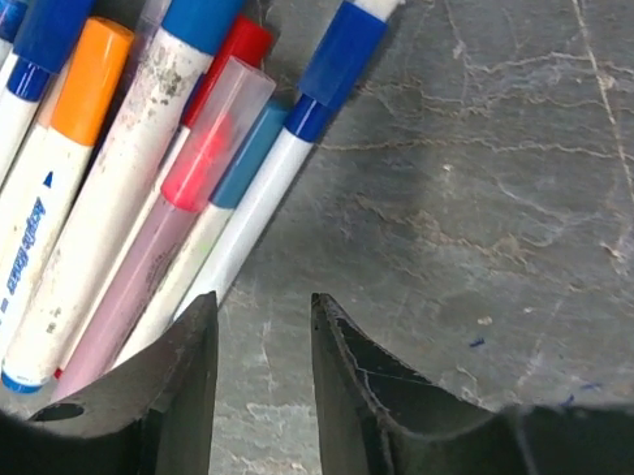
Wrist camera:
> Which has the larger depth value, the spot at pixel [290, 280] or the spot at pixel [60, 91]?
The spot at pixel [290, 280].
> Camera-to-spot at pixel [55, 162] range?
~14.1 cm.
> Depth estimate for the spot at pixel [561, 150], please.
~14.8 cm.
